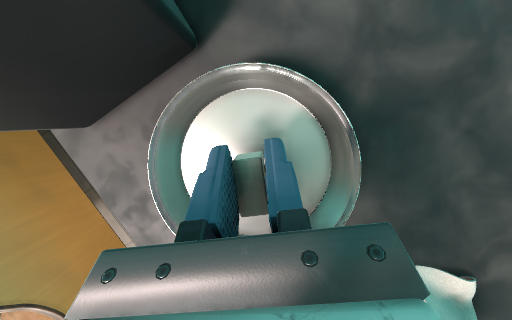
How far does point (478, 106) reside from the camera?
0.17 meters

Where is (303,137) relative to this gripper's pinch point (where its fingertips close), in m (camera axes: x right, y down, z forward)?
(0.041, -0.022, 0.037)

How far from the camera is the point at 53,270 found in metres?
0.65

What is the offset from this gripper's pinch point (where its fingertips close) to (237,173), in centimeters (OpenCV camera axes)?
(-0.8, 0.4, -1.0)

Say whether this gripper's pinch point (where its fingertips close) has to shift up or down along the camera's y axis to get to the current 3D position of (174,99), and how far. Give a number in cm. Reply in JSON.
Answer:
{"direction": "up", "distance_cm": 4.4}

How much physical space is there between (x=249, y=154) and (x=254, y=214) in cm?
3.7

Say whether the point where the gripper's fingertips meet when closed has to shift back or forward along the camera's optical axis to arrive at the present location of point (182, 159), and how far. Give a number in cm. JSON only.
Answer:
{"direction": "forward", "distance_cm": 4.7}

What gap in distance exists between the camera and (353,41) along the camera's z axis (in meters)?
0.16

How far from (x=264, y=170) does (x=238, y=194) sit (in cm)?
2.2

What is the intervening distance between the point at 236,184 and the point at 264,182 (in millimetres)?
17

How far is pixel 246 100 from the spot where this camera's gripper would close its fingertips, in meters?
0.06

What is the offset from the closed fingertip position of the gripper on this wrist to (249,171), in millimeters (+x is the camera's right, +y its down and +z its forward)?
(-1, 3, -11)

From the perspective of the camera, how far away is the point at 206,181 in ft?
0.32

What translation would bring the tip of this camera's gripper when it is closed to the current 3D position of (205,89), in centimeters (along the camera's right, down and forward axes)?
(-3.3, -5.3, 1.6)

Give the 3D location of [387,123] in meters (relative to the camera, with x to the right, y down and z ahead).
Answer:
(0.109, -0.030, 0.173)

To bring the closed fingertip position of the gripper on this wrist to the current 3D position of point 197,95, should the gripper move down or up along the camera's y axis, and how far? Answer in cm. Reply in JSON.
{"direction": "up", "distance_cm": 5.0}

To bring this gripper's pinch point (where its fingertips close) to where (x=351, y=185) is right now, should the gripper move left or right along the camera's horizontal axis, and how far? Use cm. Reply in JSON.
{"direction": "right", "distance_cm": 7.0}

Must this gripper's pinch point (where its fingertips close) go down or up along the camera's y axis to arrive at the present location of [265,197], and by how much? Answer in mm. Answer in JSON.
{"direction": "down", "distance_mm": 19}

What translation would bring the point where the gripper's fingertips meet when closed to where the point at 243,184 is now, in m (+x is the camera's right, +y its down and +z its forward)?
(-0.004, 0.011, -0.009)

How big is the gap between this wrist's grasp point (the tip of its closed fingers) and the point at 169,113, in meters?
0.07
